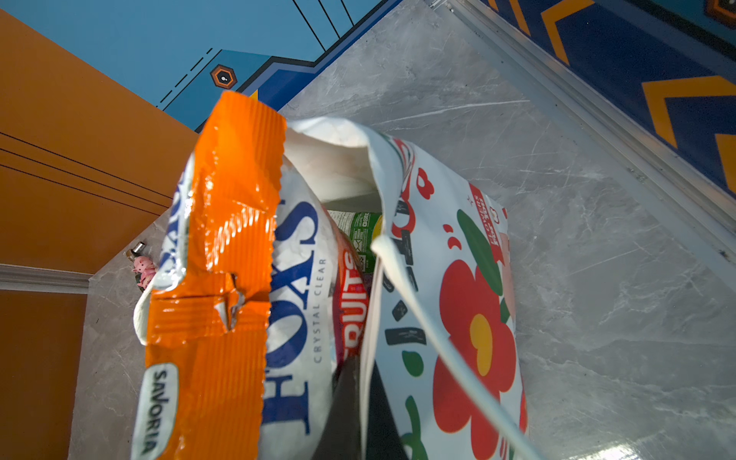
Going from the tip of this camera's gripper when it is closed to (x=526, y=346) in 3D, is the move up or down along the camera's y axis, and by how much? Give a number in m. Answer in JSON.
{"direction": "down", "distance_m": 0.072}

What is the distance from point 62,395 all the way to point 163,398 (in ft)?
3.041

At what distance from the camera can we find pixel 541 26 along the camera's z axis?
382 mm

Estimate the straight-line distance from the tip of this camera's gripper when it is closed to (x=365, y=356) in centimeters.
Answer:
1.5

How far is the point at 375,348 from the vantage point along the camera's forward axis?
8.6 cm

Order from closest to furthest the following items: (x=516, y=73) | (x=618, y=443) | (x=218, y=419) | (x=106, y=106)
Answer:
(x=218, y=419)
(x=618, y=443)
(x=516, y=73)
(x=106, y=106)

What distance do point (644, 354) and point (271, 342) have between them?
33.3 centimetres

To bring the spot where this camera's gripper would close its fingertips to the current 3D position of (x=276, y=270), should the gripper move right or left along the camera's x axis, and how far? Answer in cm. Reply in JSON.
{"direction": "left", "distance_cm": 2.5}

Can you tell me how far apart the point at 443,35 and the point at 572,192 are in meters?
0.317

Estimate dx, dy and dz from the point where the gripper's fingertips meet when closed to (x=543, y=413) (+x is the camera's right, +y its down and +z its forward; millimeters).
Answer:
(181, 123, 157)

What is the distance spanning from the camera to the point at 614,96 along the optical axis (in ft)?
1.097

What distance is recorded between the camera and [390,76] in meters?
0.463

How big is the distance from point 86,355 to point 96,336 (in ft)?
0.161

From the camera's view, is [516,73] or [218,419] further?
[516,73]

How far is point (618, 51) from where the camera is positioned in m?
0.298

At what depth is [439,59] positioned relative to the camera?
1.394 feet

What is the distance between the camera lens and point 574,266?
273 millimetres

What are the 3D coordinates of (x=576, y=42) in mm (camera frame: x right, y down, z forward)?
(290, -225, 344)

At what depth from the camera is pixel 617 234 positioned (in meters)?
0.264

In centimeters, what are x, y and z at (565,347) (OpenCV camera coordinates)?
(20.6, 11.7, 25.7)

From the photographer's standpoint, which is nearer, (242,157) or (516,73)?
(242,157)

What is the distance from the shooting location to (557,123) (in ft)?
1.051

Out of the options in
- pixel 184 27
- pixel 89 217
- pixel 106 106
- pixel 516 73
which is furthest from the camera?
pixel 89 217

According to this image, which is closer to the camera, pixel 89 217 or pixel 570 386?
pixel 570 386

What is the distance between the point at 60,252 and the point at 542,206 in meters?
1.067

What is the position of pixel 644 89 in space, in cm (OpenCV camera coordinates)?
(32.6, -14.3, 29.5)

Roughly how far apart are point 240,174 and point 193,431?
2.49 inches
